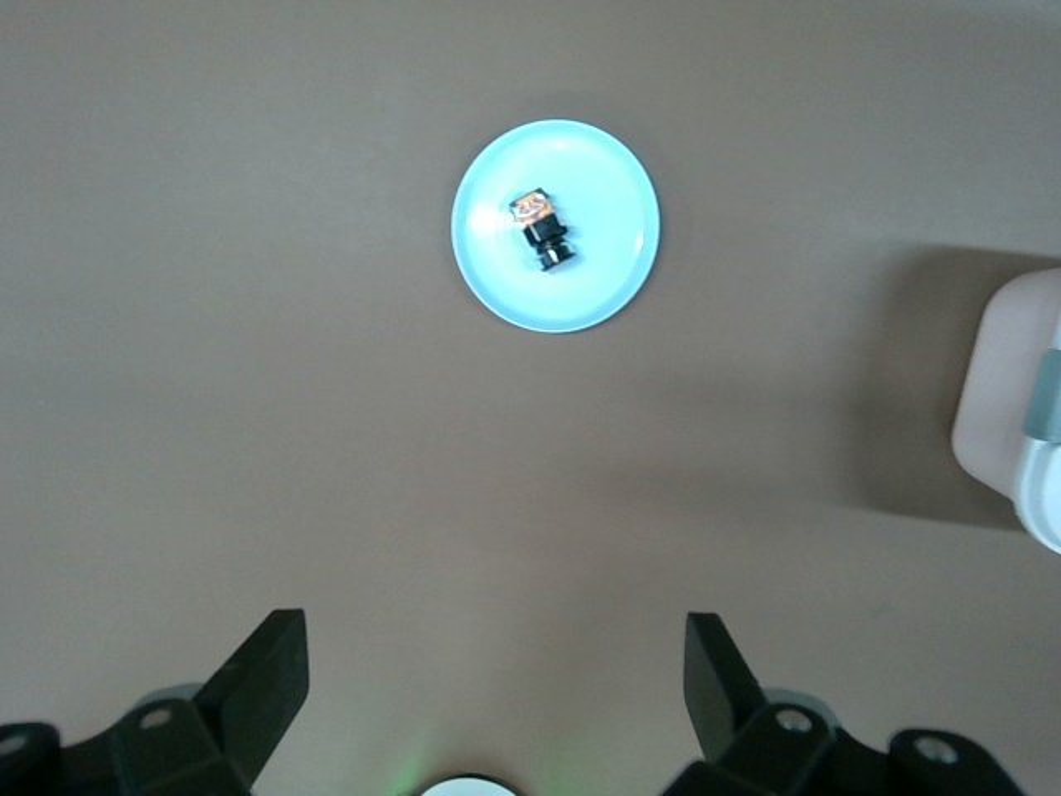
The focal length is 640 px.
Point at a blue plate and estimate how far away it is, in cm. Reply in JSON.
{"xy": [589, 282], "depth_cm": 59.6}
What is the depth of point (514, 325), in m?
0.61
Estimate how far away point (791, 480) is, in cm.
62.9
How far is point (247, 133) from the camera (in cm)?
59.0
